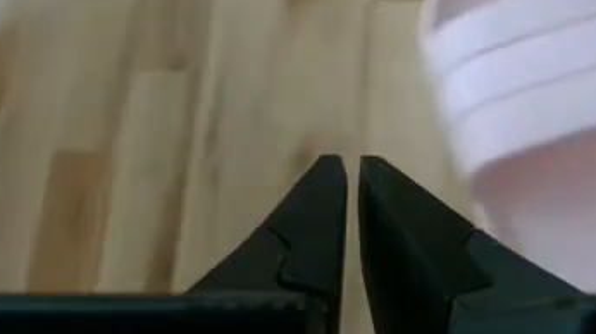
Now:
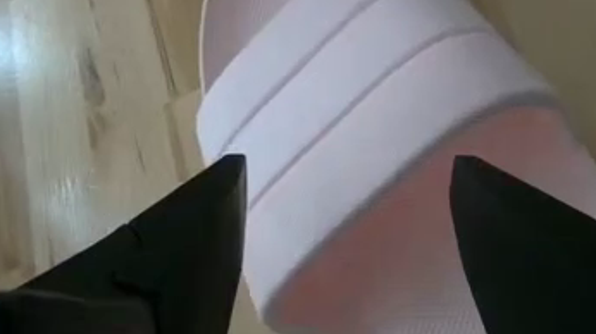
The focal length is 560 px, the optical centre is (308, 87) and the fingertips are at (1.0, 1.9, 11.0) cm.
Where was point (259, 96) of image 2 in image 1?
[501, 38]
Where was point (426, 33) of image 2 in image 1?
out of view
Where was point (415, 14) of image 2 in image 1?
out of view
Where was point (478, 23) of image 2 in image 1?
out of view
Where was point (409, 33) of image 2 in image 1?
out of view
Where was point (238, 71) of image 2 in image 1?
[489, 16]
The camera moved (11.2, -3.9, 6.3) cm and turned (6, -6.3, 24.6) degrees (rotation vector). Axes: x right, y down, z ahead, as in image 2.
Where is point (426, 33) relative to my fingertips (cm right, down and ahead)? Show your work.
Match in image 1: out of view, so can't triangulate
Depth ≈ 13.5 cm
Right of the camera = (x - centre x) · depth / focal length = (426 - 308) · 13.5 / 560 = 2.8 cm
Down from the camera = (y - centre y) · depth / focal length = (33 - 87) · 13.5 / 560 = -1.3 cm
Offset = (right, down, depth) - fingertips = (2.8, -1.3, 13.5) - (1.0, 1.9, 11.0) = (1.8, -3.2, 2.5) cm
Between the fingers? no
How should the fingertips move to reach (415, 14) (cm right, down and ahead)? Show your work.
Match in image 1: out of view, so can't triangulate
Depth ≈ 14.1 cm
Right of the camera = (x - centre x) · depth / focal length = (415 - 308) · 14.1 / 560 = 2.7 cm
Down from the camera = (y - centre y) · depth / focal length = (14 - 87) · 14.1 / 560 = -1.8 cm
Offset = (right, down, depth) - fingertips = (2.7, -1.8, 14.1) - (1.0, 1.9, 11.0) = (1.7, -3.7, 3.1) cm
Between the fingers? no
